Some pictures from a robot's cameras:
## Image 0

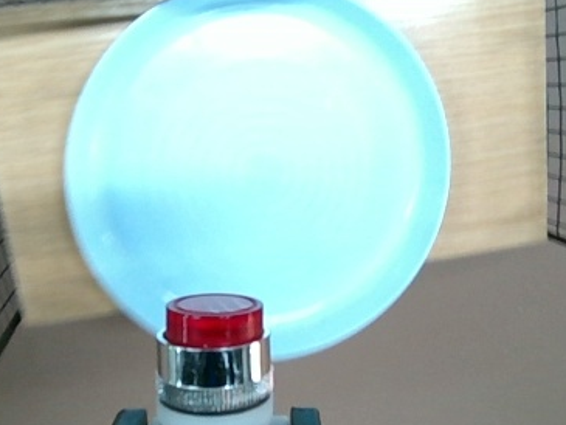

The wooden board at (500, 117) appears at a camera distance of thirty-one centimetres.
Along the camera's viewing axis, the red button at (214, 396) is thirteen centimetres out.
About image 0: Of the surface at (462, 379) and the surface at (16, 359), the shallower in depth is the surface at (16, 359).
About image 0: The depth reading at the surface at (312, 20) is twenty-eight centimetres.
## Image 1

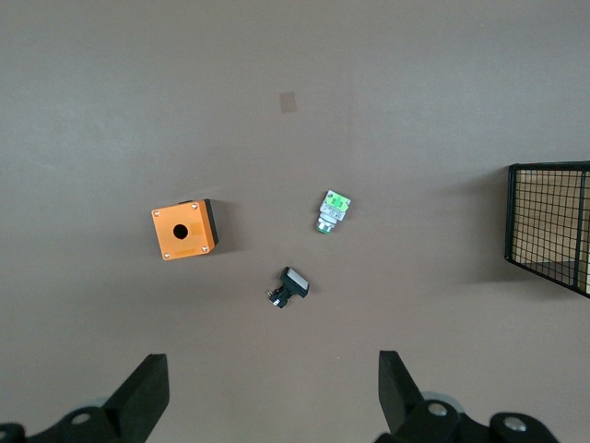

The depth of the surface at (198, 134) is fifty-six centimetres.
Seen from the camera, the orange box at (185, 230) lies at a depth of fifty-three centimetres.
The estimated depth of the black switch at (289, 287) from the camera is fifty-seven centimetres.
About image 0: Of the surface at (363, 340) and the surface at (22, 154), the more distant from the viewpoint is the surface at (363, 340).
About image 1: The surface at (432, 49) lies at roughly fifty-four centimetres from the camera.
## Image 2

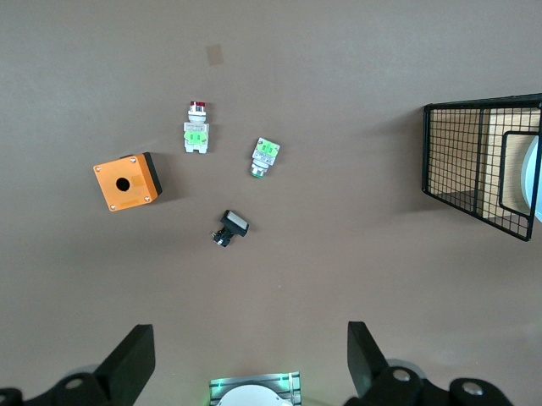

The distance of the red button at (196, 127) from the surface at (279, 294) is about thirty-five centimetres.
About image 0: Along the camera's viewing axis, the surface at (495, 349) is fifty-four centimetres out.
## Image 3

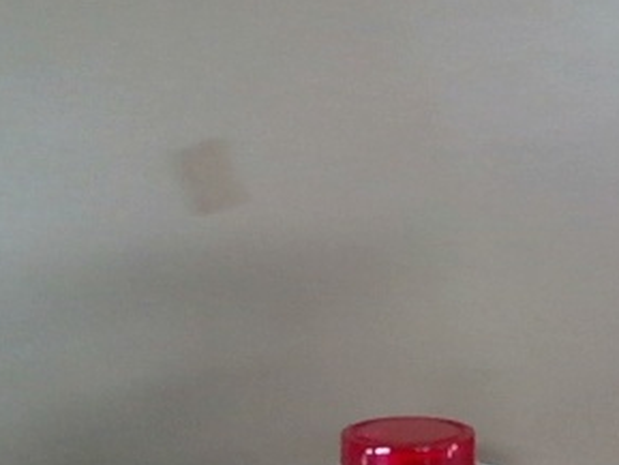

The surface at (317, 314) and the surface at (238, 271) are four centimetres apart.
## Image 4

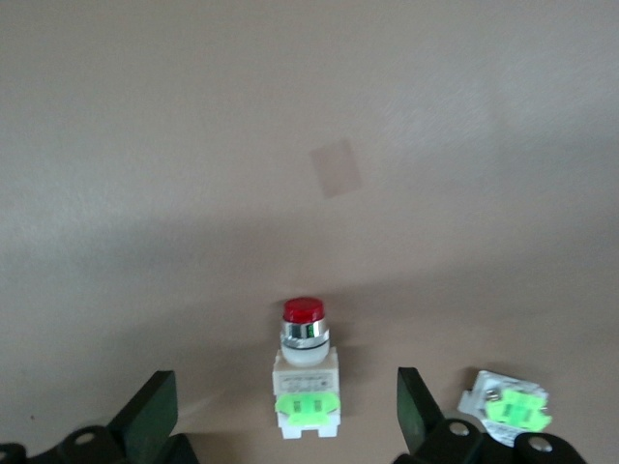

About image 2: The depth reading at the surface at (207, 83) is fifty-four centimetres.
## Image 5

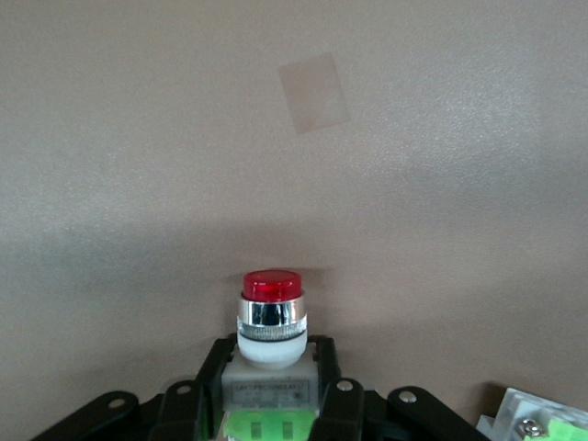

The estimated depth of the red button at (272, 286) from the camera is fourteen centimetres.
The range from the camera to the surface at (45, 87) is fifteen centimetres.
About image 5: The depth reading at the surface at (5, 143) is fifteen centimetres.
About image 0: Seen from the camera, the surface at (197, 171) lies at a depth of twenty-nine centimetres.
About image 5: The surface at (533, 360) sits sixteen centimetres from the camera.
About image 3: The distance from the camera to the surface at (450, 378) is thirty-seven centimetres.
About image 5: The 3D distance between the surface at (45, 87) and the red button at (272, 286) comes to thirteen centimetres.
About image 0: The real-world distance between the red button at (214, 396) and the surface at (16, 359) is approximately thirty-nine centimetres.
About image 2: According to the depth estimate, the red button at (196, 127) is fifty-three centimetres from the camera.
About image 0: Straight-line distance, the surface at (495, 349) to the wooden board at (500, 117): twenty-nine centimetres.
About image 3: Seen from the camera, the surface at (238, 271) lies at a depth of thirty-eight centimetres.
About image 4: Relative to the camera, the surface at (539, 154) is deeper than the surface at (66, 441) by eleven centimetres.
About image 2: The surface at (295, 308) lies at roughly sixty-six centimetres from the camera.
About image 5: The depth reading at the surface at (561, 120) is fifteen centimetres.
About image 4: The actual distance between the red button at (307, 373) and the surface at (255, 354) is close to four centimetres.
